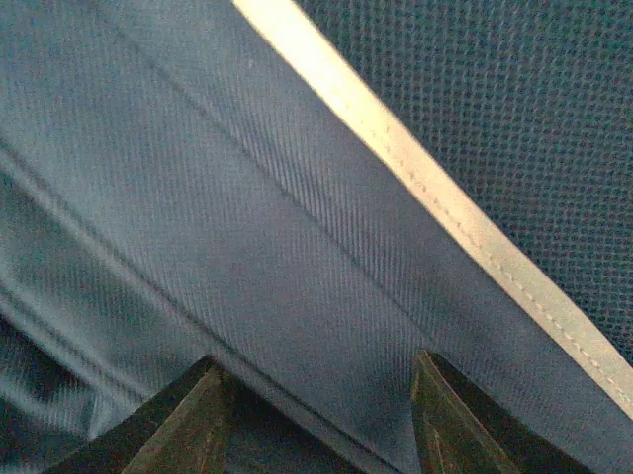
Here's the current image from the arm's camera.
Operator: Roughly how far is the spot at (418,345) from the spot at (351,250) in the actual scene, in centimeters? Roughly is fine.
Robot: 3 centimeters.
Operator: What's the camera's distance to the spot at (87,137)?
A. 8 centimeters
B. 4 centimeters
C. 36 centimeters
D. 17 centimeters
Robot: A. 8 centimeters
Operator: Need depth of the spot at (351,250) from the camera.
A. 8 centimeters
B. 15 centimeters
Robot: A. 8 centimeters
Operator: What's the distance between the spot at (135,329) and the spot at (562,145)?
A. 6 centimeters
B. 10 centimeters
Robot: B. 10 centimeters
Operator: Give me the depth of the spot at (418,345).
A. 5 centimeters
B. 9 centimeters
Robot: B. 9 centimeters
Operator: At what distance from the camera does the spot at (265,357) appear?
A. 4 centimeters
B. 9 centimeters
C. 2 centimeters
D. 1 centimeter
Robot: B. 9 centimeters
